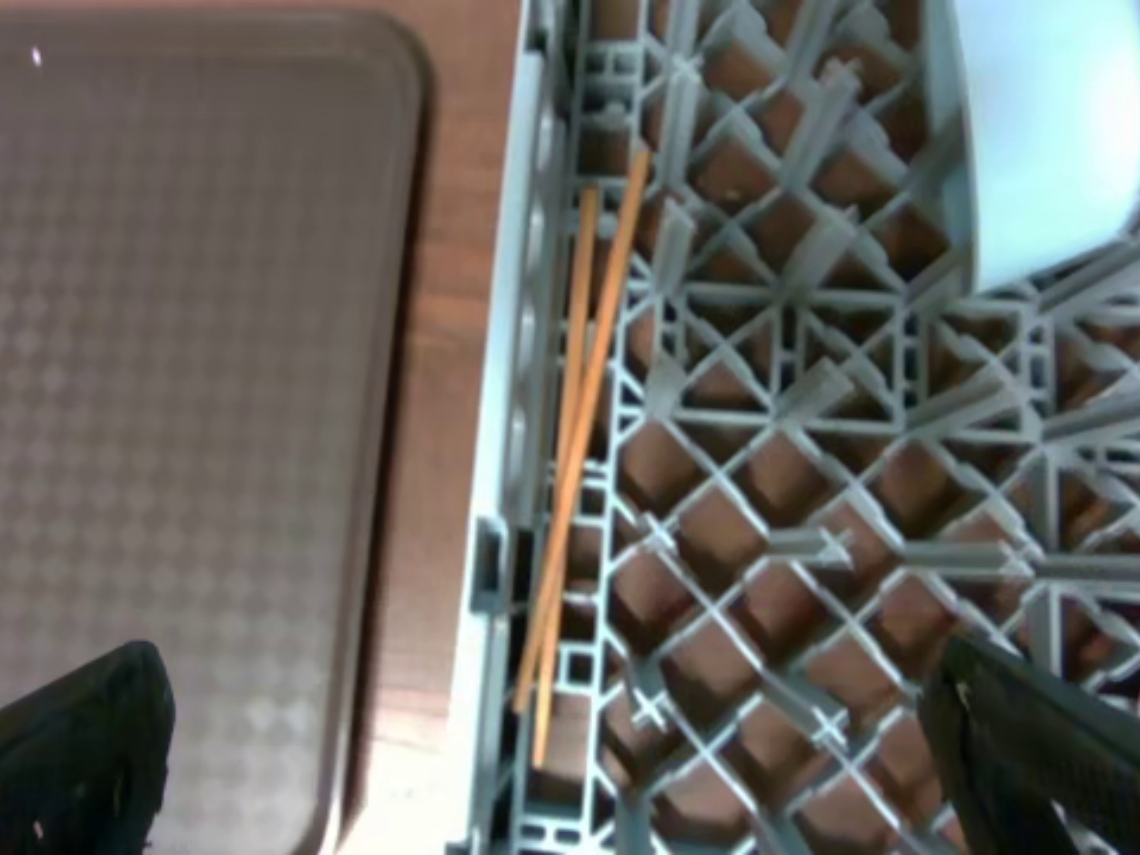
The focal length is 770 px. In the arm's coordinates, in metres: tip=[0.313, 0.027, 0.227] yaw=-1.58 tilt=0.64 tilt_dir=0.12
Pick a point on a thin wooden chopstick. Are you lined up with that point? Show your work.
Thin wooden chopstick: at (537, 642)
Where the gripper would land, going straight down: (588, 620)
Error right in the picture ≈ -0.019 m
Error up in the picture ≈ -0.007 m
Picture right, in the arm's axes = (cos(yaw), sin(yaw)) = (cos(-1.58), sin(-1.58)) = (-0.009, -1.000)
Picture up, in the arm's axes = (-sin(yaw), cos(yaw)) = (1.000, -0.009)
Move = error right · picture right + error up · picture up = -0.019 · (-0.009, -1.000) + (-0.007) · (1.000, -0.009) = (-0.007, 0.019) m
Target = tip + move = (0.313, 0.027) + (-0.007, 0.019) = (0.306, 0.046) m
Length of the move = √((-0.007)² + 0.019²) = 0.02025 m
Lined up (within 0.02 m)? 0.02025 ≥ 0.02, so no
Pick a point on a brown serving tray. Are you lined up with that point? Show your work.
Brown serving tray: at (84, 383)
Where the gripper would land, going straight down: (588, 620)
Error right in the picture ≈ -0.238 m
Error up in the picture ≈ 0.107 m
Picture right, in the arm's axes = (cos(yaw), sin(yaw)) = (cos(-1.58), sin(-1.58)) = (-0.009, -1.000)
Picture up, in the arm's axes = (-sin(yaw), cos(yaw)) = (1.000, -0.009)
Move = error right · picture right + error up · picture up = -0.238 · (-0.009, -1.000) + 0.107 · (1.000, -0.009) = (0.109, 0.237) m
Target = tip + move = (0.313, 0.027) + (0.109, 0.237) = (0.422, 0.264) m
Length of the move = √(0.109² + 0.237²) = 0.261 m
Lined up (within 0.02 m)? 0.261 ≥ 0.02, so no
